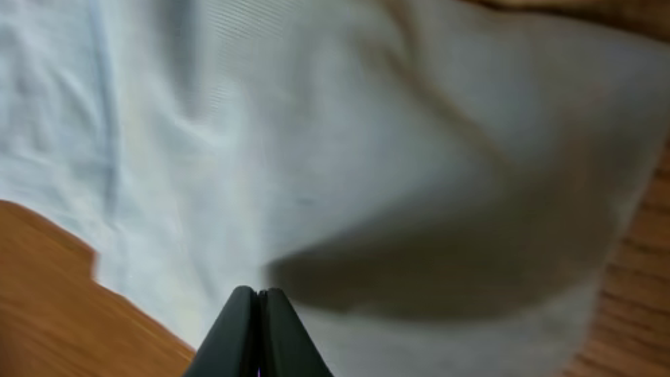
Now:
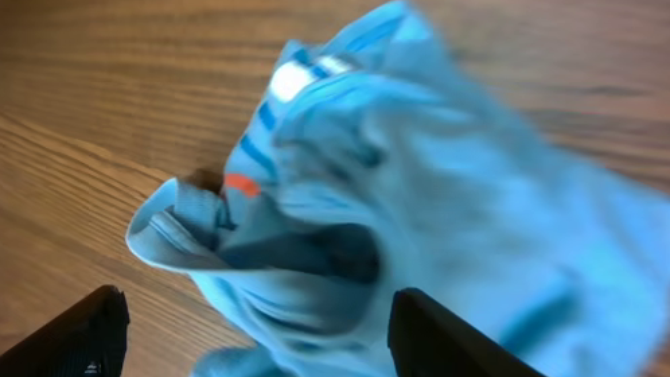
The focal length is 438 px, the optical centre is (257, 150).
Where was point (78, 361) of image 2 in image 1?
on the gripper
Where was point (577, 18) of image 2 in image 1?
out of view
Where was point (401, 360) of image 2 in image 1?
on the gripper
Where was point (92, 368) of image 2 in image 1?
on the gripper
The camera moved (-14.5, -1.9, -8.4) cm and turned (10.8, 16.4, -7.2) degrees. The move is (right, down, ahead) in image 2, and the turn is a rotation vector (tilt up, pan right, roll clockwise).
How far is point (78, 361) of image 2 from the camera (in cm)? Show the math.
Same point in image 1: it moves with the camera, so can't triangulate
Estimated depth ~ 7.2 cm
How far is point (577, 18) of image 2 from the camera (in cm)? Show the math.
Same point in image 1: out of view, so can't triangulate
Estimated depth ~ 20.7 cm
